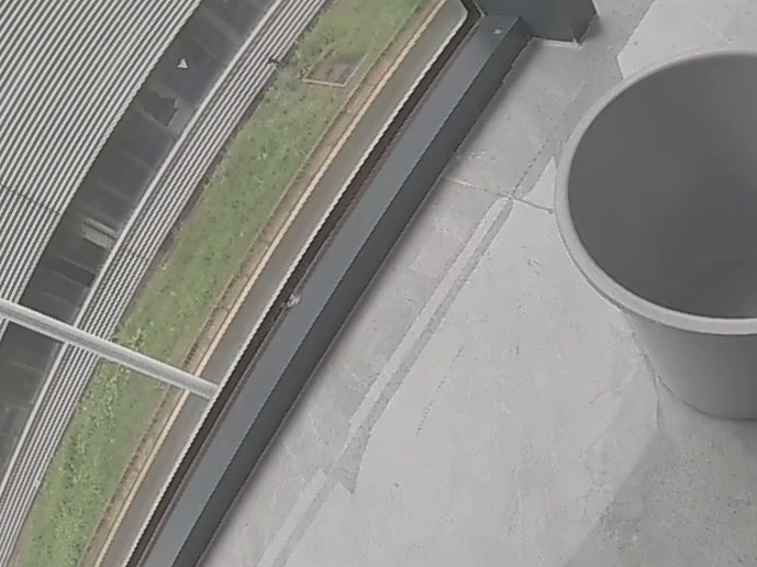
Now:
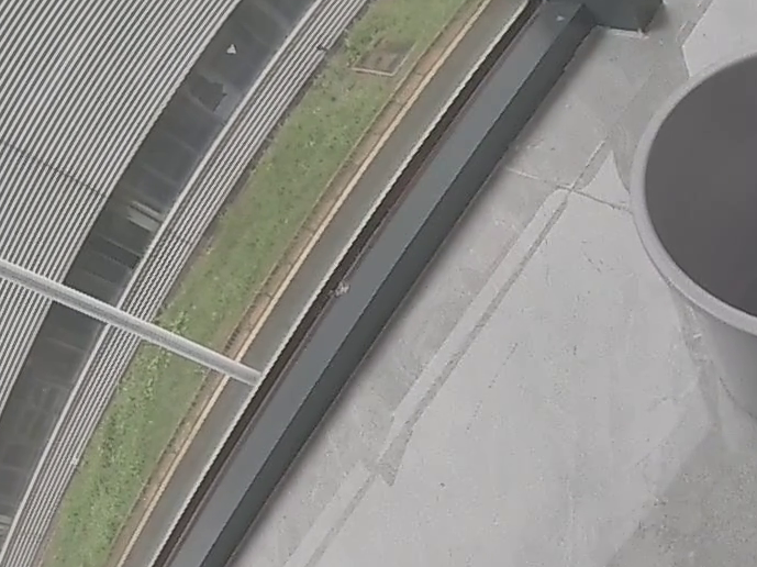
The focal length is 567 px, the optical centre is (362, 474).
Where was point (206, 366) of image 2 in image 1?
[165, 382]
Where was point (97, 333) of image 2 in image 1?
[54, 352]
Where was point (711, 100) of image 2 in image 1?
[626, 109]
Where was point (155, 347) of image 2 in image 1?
[114, 365]
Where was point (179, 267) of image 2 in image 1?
[134, 284]
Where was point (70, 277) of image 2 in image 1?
[27, 297]
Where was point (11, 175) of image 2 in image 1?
out of view
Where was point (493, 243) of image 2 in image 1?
[437, 251]
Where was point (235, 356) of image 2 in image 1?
[194, 371]
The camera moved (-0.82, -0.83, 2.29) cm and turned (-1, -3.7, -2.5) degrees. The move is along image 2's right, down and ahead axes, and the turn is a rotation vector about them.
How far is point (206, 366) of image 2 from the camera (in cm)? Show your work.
In image 1: (165, 382)
Lens distortion: too large to triangulate
Depth ≈ 68.4 cm
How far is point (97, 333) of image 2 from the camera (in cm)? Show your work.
In image 1: (54, 352)
Lens distortion: too large to triangulate
Depth ≈ 58.5 cm
